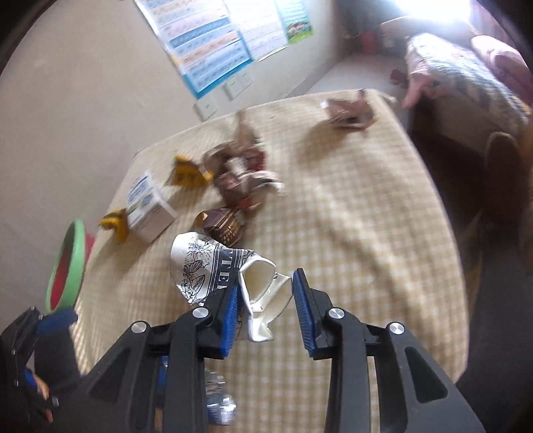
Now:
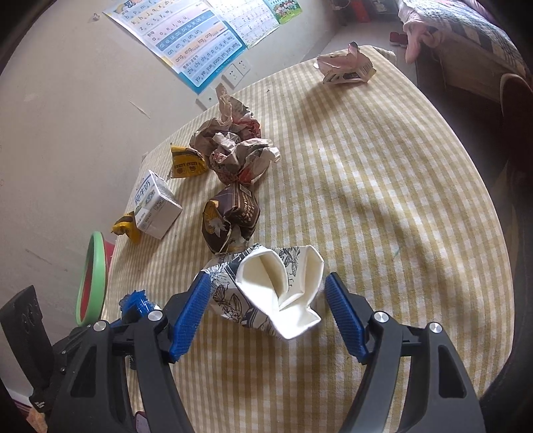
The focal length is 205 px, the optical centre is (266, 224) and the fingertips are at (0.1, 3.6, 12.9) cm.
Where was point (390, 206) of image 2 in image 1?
[370, 245]
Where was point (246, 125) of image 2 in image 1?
[255, 154]
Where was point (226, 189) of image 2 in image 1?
[222, 208]
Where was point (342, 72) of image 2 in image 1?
[347, 116]
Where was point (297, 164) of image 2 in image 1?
[294, 197]
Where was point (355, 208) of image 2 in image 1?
[340, 244]
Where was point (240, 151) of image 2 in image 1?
[249, 182]
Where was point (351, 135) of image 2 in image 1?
[345, 179]
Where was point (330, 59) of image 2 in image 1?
[338, 103]
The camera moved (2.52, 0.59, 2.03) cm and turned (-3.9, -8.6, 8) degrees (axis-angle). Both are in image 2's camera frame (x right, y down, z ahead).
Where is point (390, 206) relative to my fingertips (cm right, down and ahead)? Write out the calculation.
In image 1: (370, 245)
Lens distortion: too large to triangulate
Depth ~ 11.7 cm
Right of the camera ~ 8.2 cm
Down from the camera ~ -1.2 cm
From the fingertips = (right, down, depth) - fingertips = (8.2, -1.2, 11.7) - (0.1, 3.6, 12.9) = (8.1, -4.8, -1.2) cm
If I closed now, would that point be between the fingertips? no
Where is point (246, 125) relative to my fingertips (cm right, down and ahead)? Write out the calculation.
In image 1: (255, 154)
Lens distortion: small
Corrected for the turn = (255, 154) rotated by (3.9, 8.6, -8) degrees = (275, 138)
Parallax in x = 275 - 246 = 29 px
Pixels from centre = 275 - 266 = 9 px
Depth = (focal length * move right - pixels from centre * move ahead) / parallax = (205 * 2.52 - 9 * 2.03) / 29 = (516.6 - 18.27) / 29 = 498.33 / 29 = 17.2 cm
Right of the camera ~ -1.8 cm
Down from the camera ~ -9.2 cm
From the fingertips = (right, down, depth) - fingertips = (-1.8, -9.2, 17.2) - (0.1, 3.6, 12.9) = (-1.9, -12.8, 4.3) cm
If I closed now, would that point be between the fingertips? no
